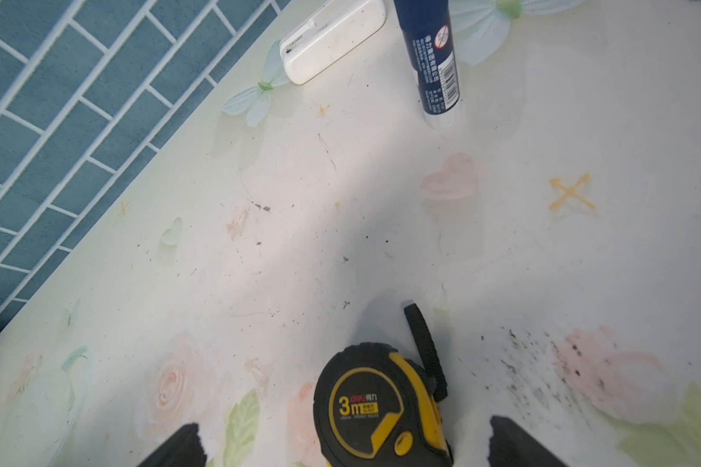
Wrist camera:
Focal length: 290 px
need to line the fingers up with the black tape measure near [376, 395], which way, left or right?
right

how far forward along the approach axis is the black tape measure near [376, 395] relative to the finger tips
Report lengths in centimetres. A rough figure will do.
4 centimetres

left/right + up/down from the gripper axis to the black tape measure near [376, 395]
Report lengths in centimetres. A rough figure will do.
right by 2 centimetres / down by 3 centimetres

